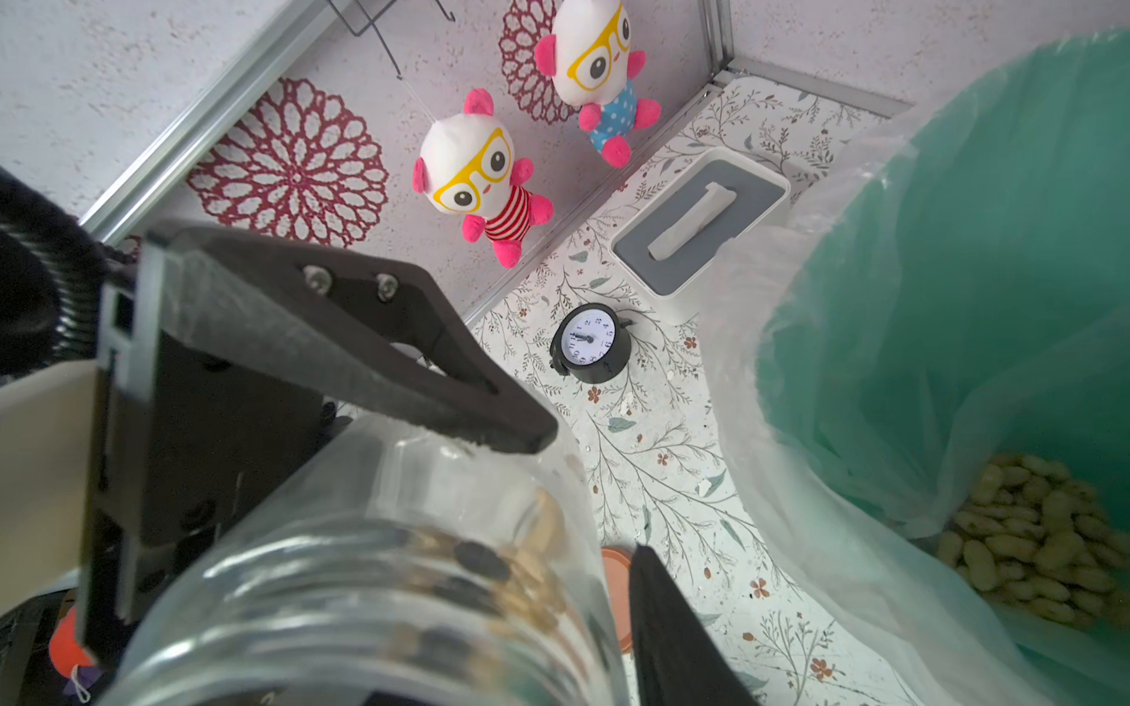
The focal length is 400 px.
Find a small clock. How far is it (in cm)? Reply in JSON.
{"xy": [590, 349], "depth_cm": 47.3}
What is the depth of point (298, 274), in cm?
8.1
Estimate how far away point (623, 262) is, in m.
0.482
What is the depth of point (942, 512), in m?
0.276
